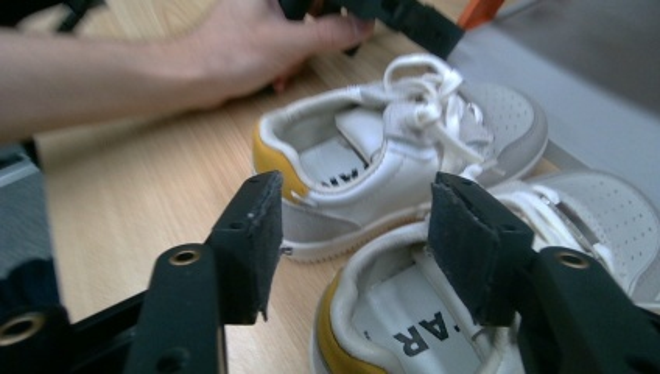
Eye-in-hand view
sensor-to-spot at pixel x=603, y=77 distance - 0.222 metres
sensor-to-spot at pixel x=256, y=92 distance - 0.254 metres
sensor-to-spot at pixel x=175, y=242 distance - 0.187 metres
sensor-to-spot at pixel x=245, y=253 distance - 0.072 metres
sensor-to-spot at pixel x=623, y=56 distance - 0.232 metres
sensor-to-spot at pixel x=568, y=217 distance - 0.125 metres
